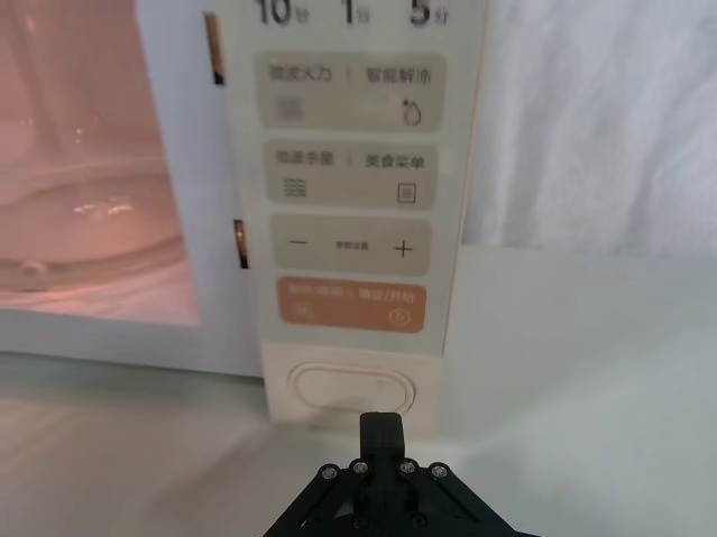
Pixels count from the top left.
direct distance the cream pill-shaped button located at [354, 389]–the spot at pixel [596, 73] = 36.1 cm
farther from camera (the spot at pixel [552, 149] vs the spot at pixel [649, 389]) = the spot at pixel [552, 149]
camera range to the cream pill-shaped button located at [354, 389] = 19.9 cm
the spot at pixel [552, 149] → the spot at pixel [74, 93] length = 46.9 cm
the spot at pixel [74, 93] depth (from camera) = 43.4 cm
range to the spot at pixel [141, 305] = 23.2 cm
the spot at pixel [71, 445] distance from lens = 21.7 cm
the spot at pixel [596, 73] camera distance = 38.5 cm
